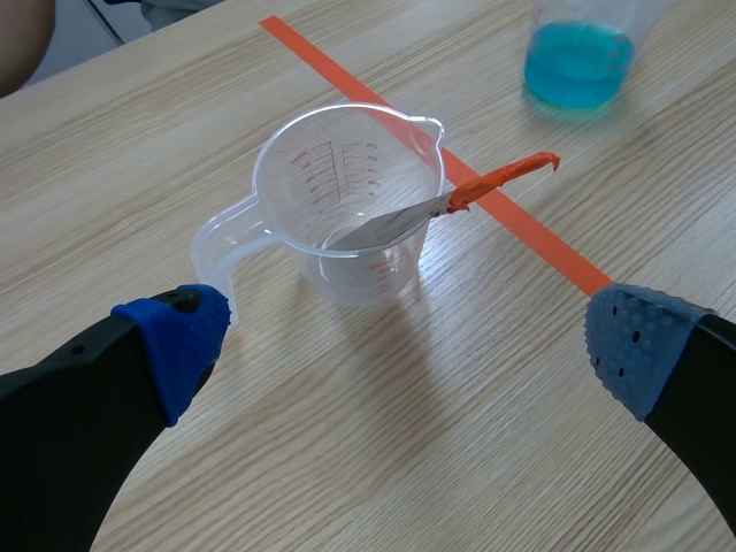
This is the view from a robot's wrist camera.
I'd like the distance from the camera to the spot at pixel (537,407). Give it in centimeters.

About 24.3 cm

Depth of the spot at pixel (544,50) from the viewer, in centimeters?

About 32.8 cm

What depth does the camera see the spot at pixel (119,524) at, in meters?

About 0.227 m

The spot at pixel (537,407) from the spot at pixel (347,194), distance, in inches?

About 6.7 in

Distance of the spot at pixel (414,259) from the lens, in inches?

About 10.8 in

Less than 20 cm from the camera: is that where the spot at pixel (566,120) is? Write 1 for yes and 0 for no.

0

